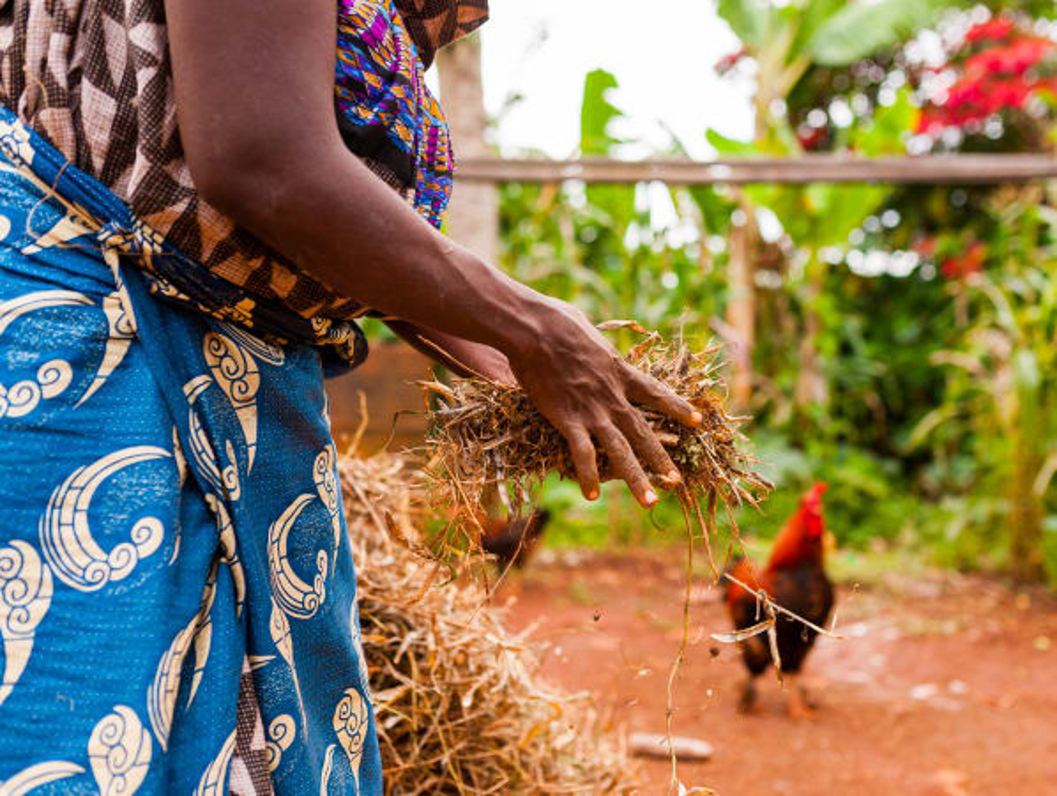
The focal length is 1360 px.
Please identify which of the chicken seen at (792, 595) and the bundle of dry hay seen at (538, 450) is nearest the camera. bundle of dry hay
Please identify which of point (375, 572) and point (27, 627) is nearest the camera. point (27, 627)
how far is the bundle of dry hay seen at (538, 450) from the chicken seen at (792, 595) in real life
In centimeters, please. Digits only. 156.7
Can you tell how far point (2, 181) is from the camera? In centimeters, please. Digits only. 91.0
What's the distance from my viewpoint to point (89, 612)? In centimeters, please. Digits only. 87.6
Tell me how far it is between point (2, 181) and point (375, 572). In centimeters, please. Digits only. 73.5
